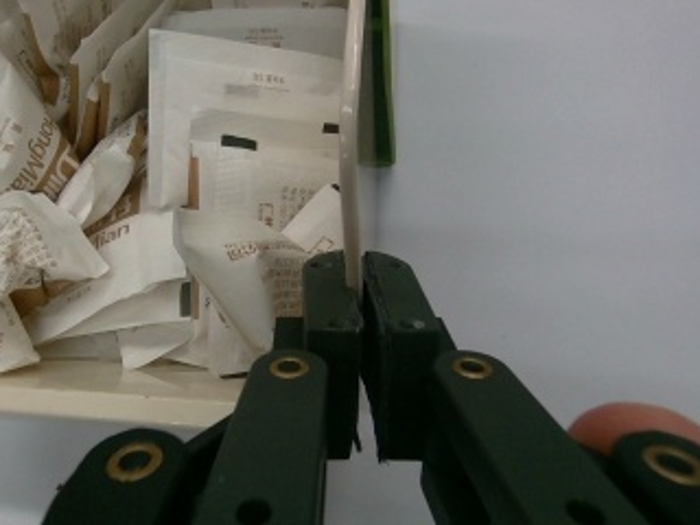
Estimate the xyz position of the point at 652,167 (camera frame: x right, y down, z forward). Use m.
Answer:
(0.121, -0.038, 0.200)

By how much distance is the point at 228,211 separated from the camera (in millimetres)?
124

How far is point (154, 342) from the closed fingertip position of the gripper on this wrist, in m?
0.063

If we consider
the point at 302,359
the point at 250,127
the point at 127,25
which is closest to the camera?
the point at 302,359

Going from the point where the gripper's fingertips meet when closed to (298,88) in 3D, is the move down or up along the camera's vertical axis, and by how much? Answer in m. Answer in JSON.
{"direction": "up", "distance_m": 0.059}

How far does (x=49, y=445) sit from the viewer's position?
156mm

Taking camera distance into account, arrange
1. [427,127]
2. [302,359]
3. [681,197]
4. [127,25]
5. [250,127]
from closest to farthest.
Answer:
[302,359] → [250,127] → [127,25] → [681,197] → [427,127]

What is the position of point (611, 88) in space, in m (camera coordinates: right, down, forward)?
(0.121, -0.081, 0.229)

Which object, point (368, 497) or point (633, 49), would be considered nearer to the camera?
point (368, 497)

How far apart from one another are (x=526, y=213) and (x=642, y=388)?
7.4cm

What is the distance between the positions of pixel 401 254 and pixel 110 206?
105mm

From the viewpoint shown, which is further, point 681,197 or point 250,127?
point 681,197

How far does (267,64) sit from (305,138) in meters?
0.027

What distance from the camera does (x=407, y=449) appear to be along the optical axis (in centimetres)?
7.6

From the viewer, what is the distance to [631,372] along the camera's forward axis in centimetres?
15.4

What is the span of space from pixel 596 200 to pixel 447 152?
2.47 inches

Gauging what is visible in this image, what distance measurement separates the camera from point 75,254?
126mm

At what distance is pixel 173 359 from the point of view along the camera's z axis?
0.134 meters

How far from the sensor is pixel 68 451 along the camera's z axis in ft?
0.506

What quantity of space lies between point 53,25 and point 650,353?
8.52 inches

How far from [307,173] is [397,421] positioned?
0.080 meters

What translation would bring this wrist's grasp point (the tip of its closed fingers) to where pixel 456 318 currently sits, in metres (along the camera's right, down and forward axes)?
(0.037, 0.013, 0.057)

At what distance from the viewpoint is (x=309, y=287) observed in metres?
0.085

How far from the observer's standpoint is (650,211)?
0.188m

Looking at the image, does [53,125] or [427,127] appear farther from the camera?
[427,127]

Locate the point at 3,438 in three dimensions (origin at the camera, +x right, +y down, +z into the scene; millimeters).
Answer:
(-123, 63, 159)

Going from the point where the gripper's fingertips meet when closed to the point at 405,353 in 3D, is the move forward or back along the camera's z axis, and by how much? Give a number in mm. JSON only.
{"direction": "back", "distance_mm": 39}
